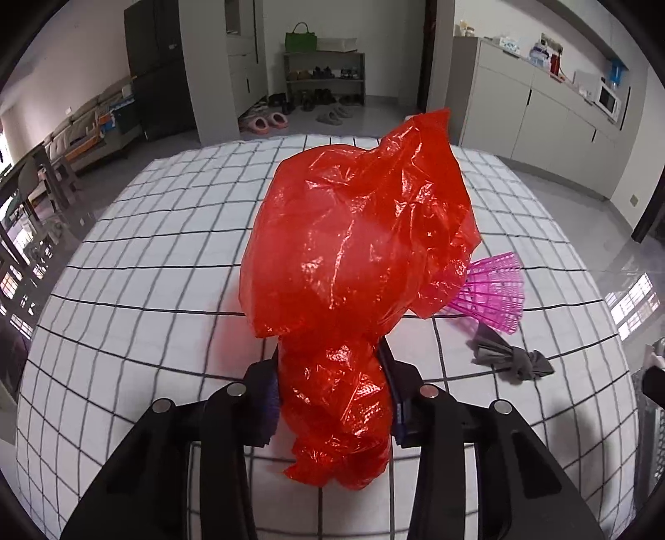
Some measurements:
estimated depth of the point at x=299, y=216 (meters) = 0.071
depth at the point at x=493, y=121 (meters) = 1.090
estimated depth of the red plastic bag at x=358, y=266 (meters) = 0.069
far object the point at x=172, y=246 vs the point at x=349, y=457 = point at x=172, y=246
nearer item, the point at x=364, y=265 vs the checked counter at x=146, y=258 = point at x=364, y=265
